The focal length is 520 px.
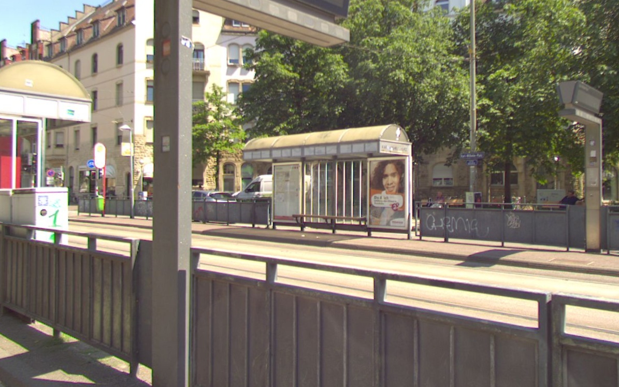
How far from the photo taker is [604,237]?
406 inches

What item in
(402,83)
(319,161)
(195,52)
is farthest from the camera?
(402,83)

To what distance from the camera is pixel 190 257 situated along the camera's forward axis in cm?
1135

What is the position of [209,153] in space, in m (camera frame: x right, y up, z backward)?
(-7.82, 3.08, -40.56)

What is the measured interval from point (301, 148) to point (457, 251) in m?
5.34

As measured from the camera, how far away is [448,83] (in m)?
22.6

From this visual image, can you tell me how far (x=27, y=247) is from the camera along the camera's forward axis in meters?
5.15

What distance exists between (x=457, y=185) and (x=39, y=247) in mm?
40309

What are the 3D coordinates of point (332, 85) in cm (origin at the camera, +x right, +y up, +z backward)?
(115, 530, -2590)

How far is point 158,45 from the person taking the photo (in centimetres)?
332

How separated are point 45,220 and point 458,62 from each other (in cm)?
2027

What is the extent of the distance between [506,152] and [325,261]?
1700 cm

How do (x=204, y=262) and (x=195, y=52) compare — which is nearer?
(x=195, y=52)

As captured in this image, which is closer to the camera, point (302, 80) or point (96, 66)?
point (302, 80)

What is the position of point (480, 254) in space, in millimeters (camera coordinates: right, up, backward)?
(3430, -1170, -10318)

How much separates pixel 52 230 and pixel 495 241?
964 centimetres

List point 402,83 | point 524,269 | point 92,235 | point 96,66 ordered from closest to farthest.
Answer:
1. point 92,235
2. point 524,269
3. point 402,83
4. point 96,66

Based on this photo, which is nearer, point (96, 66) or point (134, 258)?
point (134, 258)

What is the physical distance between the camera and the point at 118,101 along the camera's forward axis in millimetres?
46308

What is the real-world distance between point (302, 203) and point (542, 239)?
719 centimetres

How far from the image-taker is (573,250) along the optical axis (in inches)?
432

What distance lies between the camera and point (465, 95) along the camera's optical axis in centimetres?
2257

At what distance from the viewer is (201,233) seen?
16521 millimetres
